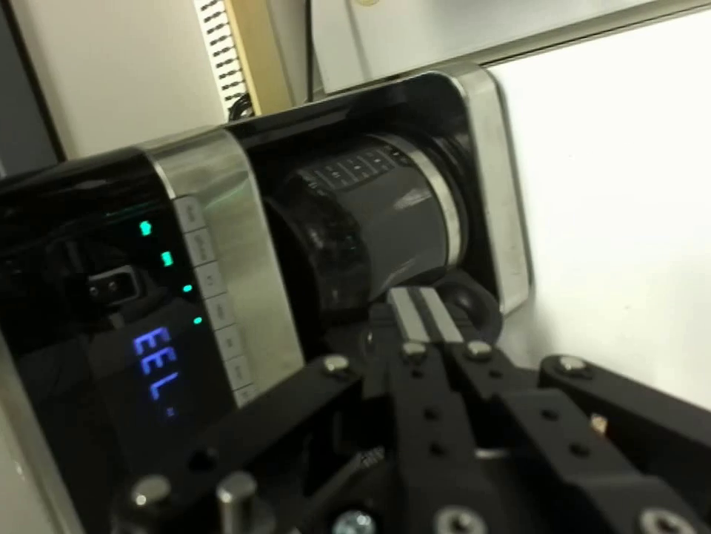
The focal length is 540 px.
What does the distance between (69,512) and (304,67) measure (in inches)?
24.58

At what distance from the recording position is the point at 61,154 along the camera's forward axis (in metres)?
0.567

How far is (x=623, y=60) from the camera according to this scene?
0.353 meters

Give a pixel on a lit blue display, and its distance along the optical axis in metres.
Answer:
(158, 365), 0.244 metres

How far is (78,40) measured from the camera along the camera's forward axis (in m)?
0.572

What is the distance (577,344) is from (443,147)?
18.7 centimetres

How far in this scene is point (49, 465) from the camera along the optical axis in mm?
227

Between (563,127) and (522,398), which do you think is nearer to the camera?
(522,398)

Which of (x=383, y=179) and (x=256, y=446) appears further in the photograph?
(x=383, y=179)

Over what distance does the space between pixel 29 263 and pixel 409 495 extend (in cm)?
19.5

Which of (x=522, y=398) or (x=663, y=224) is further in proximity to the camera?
(x=663, y=224)

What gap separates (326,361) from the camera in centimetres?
11.7

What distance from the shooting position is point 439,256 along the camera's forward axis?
0.384 m

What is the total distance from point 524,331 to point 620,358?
73mm

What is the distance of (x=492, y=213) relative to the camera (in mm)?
399

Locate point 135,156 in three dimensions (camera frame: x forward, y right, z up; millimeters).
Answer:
(247, -102, 52)

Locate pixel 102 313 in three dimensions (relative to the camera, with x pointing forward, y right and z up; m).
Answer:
(0.229, -0.110, -0.020)

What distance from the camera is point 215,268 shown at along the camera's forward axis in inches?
10.03
